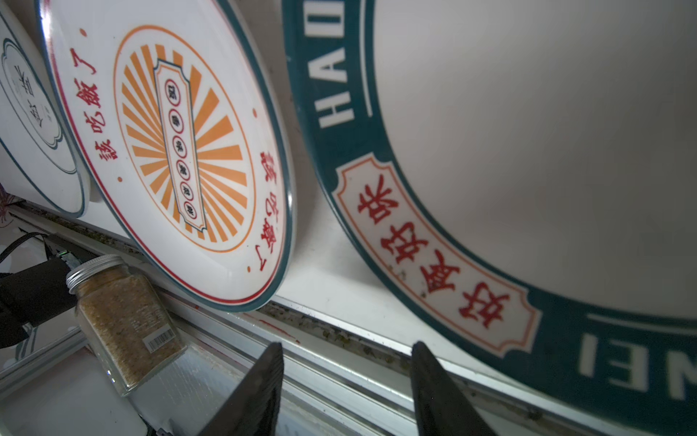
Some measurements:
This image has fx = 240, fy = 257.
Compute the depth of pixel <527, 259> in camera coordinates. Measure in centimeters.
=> 8 centimeters
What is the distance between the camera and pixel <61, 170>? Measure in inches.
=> 9 inches
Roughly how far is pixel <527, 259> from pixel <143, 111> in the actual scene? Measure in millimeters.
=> 191 millimeters
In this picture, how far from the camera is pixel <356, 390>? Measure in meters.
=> 0.15 meters
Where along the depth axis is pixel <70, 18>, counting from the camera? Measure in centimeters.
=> 12 centimeters
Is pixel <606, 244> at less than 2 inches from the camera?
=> no
